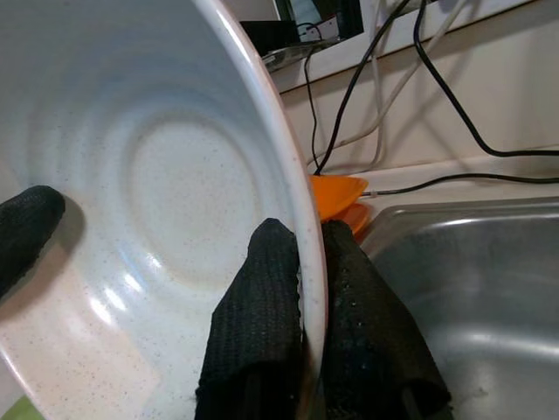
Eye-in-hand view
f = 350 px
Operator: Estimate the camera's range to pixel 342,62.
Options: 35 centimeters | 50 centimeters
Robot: 50 centimeters
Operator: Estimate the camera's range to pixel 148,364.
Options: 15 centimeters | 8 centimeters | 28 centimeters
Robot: 15 centimeters
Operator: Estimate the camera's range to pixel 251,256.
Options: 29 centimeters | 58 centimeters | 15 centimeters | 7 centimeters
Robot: 7 centimeters
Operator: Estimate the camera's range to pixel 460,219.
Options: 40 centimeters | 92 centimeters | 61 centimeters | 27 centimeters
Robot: 40 centimeters
